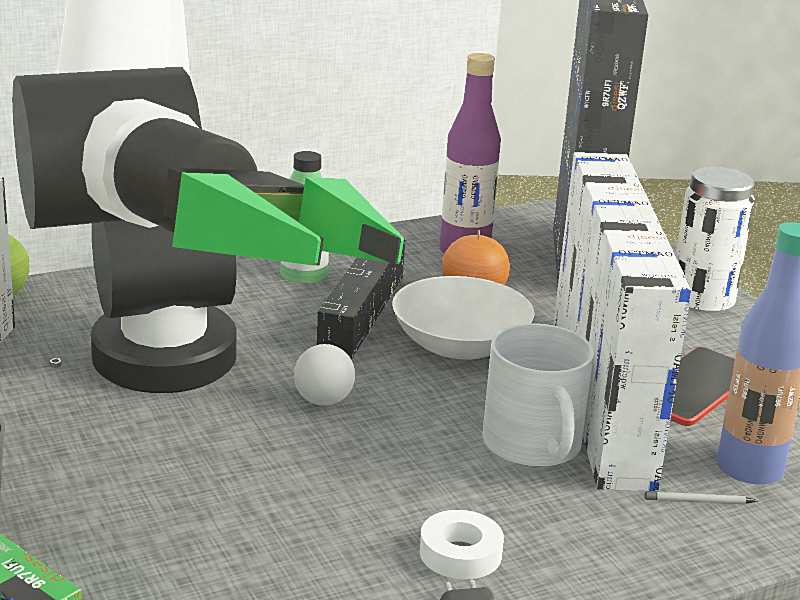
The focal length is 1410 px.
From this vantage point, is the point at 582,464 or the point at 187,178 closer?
the point at 187,178

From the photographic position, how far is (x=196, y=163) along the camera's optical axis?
34.39 inches

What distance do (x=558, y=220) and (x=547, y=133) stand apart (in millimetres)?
2240

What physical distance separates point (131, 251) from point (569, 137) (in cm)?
54.4

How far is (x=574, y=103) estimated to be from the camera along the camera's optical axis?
1538mm

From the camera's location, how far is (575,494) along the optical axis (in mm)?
1207

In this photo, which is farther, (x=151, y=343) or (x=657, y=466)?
(x=151, y=343)

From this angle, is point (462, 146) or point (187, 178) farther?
point (462, 146)

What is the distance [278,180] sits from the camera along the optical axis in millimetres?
881

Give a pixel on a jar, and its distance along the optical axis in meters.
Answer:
[714,236], 1.487 meters

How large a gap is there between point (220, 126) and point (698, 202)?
69.2 centimetres

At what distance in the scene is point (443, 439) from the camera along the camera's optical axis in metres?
1.274

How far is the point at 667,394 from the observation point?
1.174 meters

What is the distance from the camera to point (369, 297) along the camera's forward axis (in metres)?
1.425

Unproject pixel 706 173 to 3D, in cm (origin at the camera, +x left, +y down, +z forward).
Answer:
(-32.6, -13.5, 150.2)

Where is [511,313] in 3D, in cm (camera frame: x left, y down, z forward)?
(-11.5, 1.4, 145.4)

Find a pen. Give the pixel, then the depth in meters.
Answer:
[698, 498], 1.203 meters

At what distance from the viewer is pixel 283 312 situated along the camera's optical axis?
4.849 ft

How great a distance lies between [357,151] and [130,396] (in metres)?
0.767
